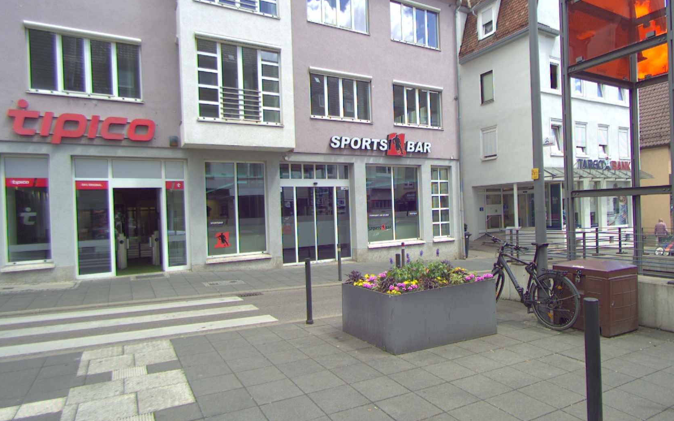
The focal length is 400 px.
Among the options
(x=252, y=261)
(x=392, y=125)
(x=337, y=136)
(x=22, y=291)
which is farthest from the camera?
(x=392, y=125)

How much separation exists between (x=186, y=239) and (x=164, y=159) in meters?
2.19

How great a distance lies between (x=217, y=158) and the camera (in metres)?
11.9

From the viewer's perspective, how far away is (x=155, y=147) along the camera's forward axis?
433 inches

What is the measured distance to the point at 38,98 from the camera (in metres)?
9.79

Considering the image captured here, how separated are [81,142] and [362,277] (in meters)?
7.68

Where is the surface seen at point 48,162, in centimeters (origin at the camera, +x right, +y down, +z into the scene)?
(-684, -110, 991)

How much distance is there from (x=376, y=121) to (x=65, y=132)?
9122 mm

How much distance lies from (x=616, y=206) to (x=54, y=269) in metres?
25.6

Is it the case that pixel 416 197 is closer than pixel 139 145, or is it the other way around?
pixel 139 145

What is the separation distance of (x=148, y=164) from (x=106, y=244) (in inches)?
88.0

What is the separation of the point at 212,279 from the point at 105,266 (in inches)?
123

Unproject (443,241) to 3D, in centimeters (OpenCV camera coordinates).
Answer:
(422, 118, 1561)

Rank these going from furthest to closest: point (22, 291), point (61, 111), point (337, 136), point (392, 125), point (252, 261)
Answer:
point (392, 125)
point (337, 136)
point (252, 261)
point (61, 111)
point (22, 291)

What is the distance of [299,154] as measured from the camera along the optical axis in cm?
1287

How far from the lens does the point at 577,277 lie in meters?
5.05

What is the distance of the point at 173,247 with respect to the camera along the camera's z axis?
12.4 m

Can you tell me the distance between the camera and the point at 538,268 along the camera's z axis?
17.7ft

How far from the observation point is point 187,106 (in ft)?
34.7

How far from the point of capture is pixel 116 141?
414 inches

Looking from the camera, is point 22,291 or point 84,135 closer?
point 22,291

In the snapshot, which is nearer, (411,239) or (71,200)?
(71,200)

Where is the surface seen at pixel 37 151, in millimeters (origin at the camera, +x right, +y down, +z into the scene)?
(-7162, -1355, 9995)
